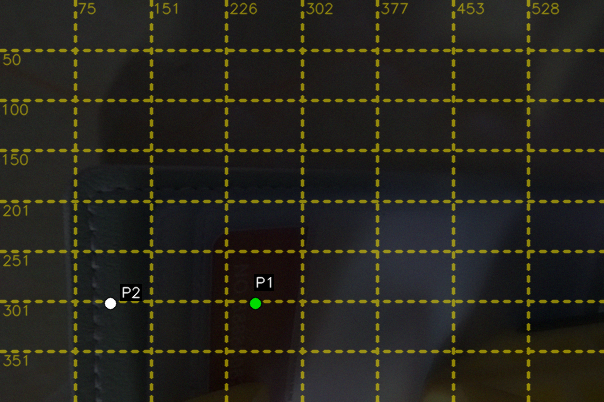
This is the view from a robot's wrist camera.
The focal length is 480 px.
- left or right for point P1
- left
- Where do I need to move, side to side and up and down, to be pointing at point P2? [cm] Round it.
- left: 4 cm, then up: 3 cm
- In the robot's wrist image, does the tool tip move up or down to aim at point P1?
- up
